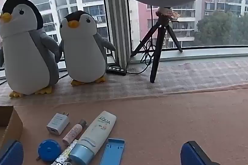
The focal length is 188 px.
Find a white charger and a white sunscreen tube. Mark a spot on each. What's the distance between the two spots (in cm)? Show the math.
White charger: at (57, 123), depth ≈ 42.0 cm
White sunscreen tube: at (96, 137), depth ≈ 37.0 cm
Offset across the image ≈ 9.3 cm
Depth offset = 42.0 - 37.0 = 5.0 cm
Distance = √(offset across the image² + depth offset²) = √(9.3² + 5.0²) = 10.6 cm
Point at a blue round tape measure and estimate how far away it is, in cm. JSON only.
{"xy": [49, 149], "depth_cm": 36.7}
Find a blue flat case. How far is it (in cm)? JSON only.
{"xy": [112, 155], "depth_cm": 35.5}
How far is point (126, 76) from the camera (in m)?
0.577
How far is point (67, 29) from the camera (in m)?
0.483
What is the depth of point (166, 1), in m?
0.412
